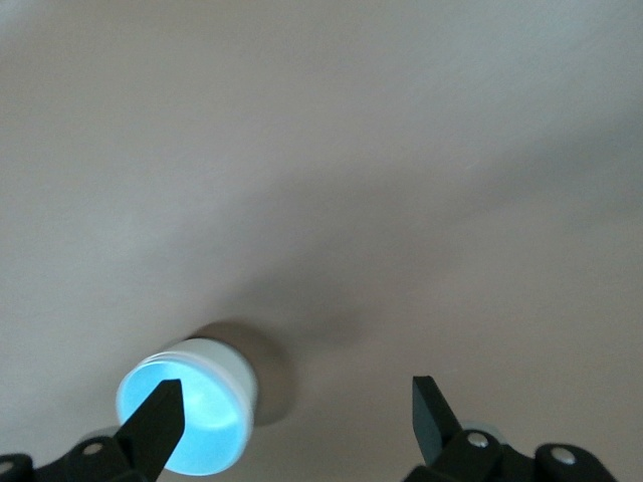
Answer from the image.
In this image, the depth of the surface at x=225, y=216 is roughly 338 mm.
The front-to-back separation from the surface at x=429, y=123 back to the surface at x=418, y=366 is 57 mm.
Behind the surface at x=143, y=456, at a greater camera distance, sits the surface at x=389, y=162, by 182 mm.
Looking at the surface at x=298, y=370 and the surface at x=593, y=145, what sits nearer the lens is the surface at x=593, y=145.
